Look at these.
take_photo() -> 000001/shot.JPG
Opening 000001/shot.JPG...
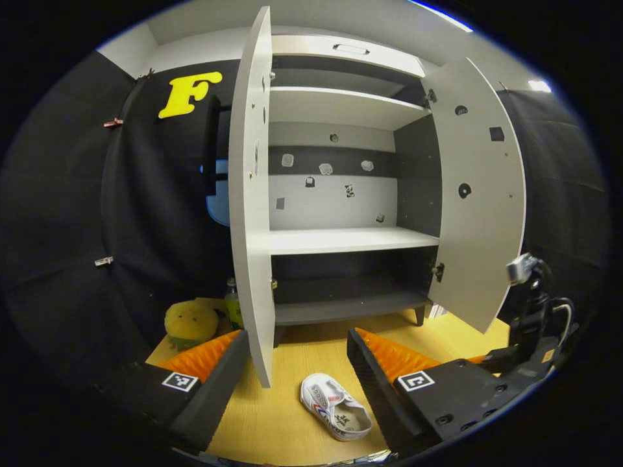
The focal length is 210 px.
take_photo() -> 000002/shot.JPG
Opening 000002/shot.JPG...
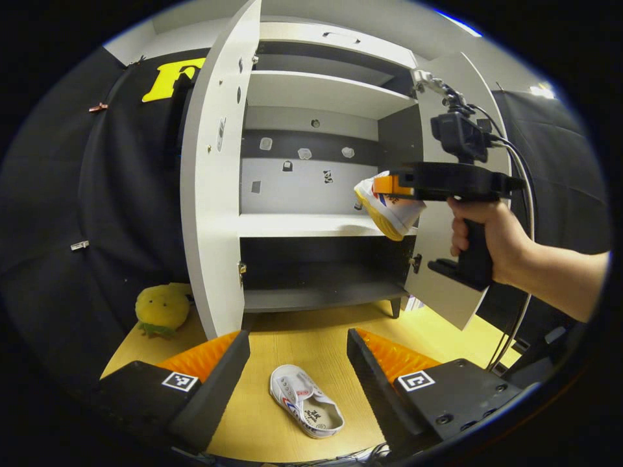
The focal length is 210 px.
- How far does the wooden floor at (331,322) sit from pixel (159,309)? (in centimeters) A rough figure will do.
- 48 cm
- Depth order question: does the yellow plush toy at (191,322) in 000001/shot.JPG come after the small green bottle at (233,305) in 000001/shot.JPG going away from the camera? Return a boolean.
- false
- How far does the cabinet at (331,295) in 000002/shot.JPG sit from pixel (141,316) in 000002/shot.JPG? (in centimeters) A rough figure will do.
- 51 cm
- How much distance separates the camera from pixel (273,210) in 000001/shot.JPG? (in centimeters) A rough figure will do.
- 70 cm
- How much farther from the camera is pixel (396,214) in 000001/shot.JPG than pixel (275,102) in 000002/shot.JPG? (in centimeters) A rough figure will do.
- 20 cm
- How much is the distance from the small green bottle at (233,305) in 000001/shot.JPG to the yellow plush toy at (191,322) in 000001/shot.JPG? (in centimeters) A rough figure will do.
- 16 cm
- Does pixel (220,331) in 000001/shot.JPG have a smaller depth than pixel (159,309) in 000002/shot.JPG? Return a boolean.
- false
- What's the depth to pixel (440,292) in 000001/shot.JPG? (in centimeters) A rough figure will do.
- 47 cm
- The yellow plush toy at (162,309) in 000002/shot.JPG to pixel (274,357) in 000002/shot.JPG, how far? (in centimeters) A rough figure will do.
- 32 cm
